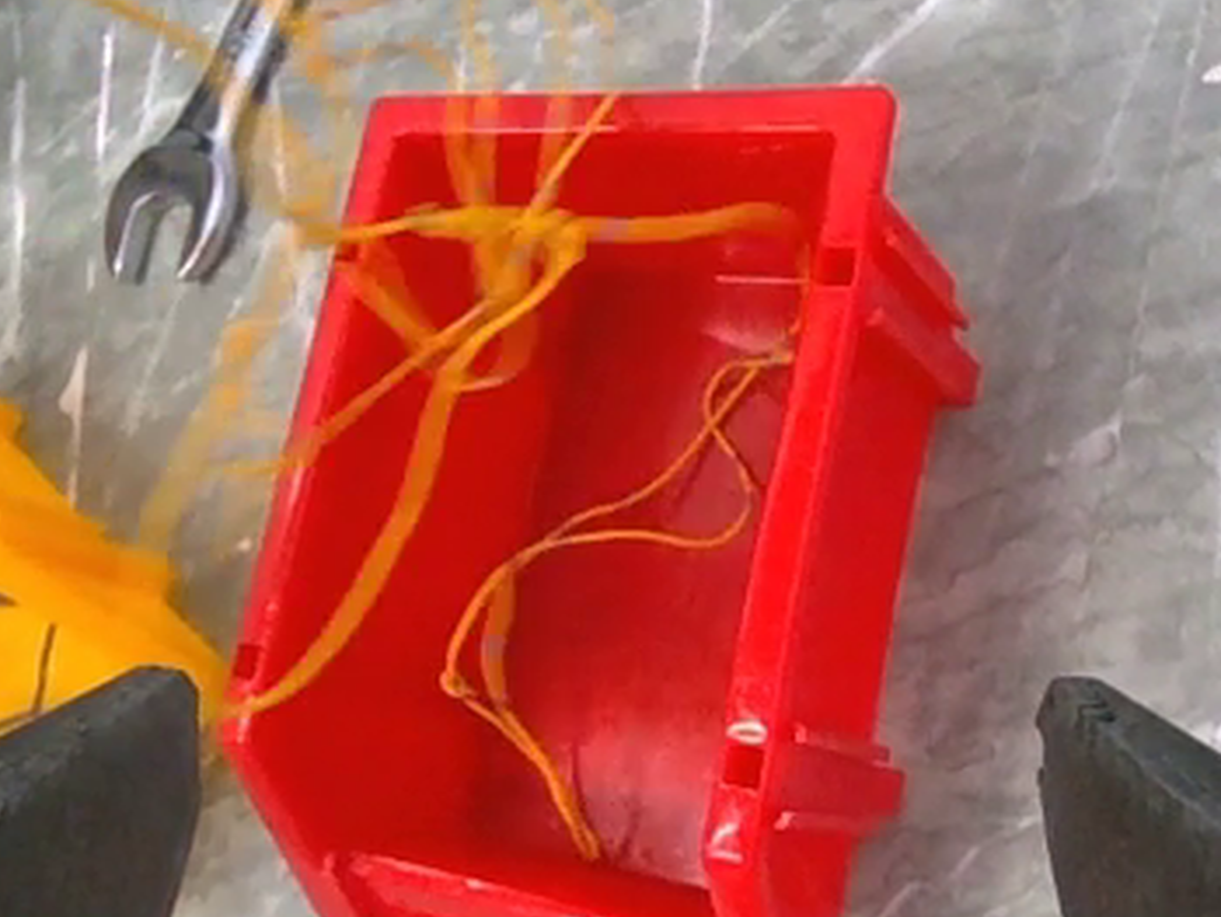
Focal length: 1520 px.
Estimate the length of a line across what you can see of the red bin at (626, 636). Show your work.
Physical span ~ 12.9 cm
Edge pixels: (297, 448), (896, 596)
Apparent span = sqrt((896 - 297)**2 + (596 - 448)**2) = 617 px
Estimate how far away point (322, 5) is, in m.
0.452
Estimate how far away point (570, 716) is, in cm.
36.1
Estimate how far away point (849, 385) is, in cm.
28.0
